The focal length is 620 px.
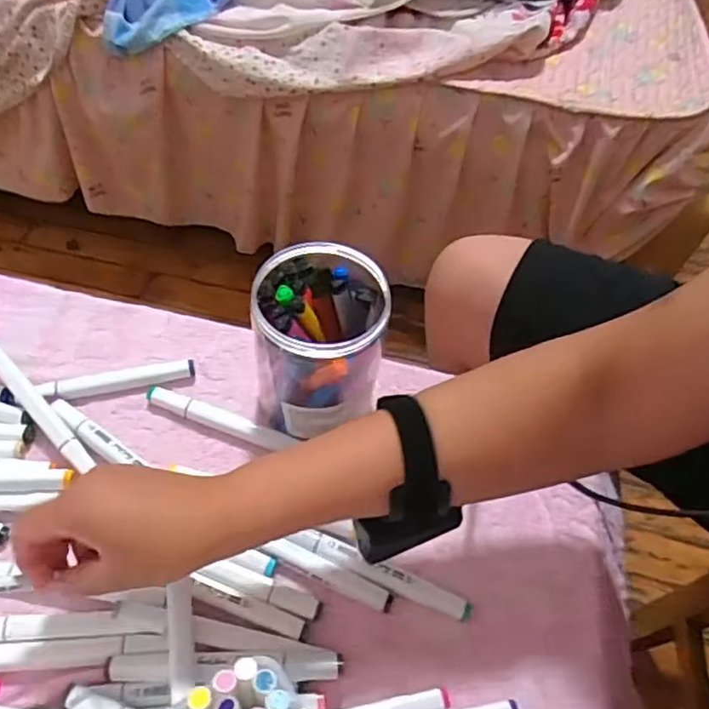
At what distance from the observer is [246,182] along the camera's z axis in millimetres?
1084

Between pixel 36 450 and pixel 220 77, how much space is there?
64.3 cm

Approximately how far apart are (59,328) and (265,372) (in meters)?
0.201

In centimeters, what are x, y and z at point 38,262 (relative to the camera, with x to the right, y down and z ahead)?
(-63.6, -18.5, 120.1)

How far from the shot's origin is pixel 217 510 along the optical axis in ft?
1.163

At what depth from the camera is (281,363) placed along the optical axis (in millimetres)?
463

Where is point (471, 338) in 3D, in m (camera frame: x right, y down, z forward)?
(0.107, -0.016, 0.580)

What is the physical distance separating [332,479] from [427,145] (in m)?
0.723

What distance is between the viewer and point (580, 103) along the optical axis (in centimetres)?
88.7

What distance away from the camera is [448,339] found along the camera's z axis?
1.956ft

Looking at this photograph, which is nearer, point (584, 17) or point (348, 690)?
point (348, 690)

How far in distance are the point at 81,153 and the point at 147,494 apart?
2.855 feet

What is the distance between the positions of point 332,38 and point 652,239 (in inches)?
22.72

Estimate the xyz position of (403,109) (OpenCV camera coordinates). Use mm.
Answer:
(71, -366, 915)

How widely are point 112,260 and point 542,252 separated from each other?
3.076ft

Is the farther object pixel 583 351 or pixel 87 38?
pixel 87 38

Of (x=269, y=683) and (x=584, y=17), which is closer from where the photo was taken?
(x=269, y=683)

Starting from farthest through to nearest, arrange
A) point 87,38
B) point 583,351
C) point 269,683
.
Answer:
point 87,38, point 583,351, point 269,683

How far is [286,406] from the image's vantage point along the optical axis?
47.1 cm

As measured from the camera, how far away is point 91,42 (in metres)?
0.905

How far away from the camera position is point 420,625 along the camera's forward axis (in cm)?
44.3

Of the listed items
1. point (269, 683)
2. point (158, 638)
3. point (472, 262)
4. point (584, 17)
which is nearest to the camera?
point (269, 683)

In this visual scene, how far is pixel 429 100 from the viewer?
2.964 feet
